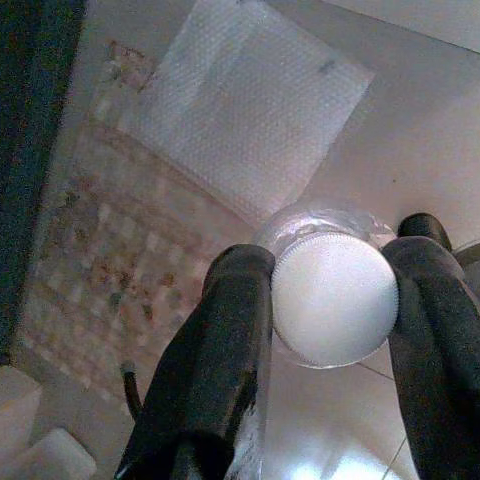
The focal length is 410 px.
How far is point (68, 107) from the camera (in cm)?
71.7
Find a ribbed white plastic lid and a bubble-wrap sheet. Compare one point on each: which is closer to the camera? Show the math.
Ribbed white plastic lid: pixel (335, 294), depth ≈ 9.0 cm
Bubble-wrap sheet: pixel (247, 102), depth ≈ 62.5 cm
Compare the depths: 9.0 < 62.5
Closer: ribbed white plastic lid
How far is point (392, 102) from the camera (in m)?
0.582
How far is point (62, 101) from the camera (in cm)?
71.2
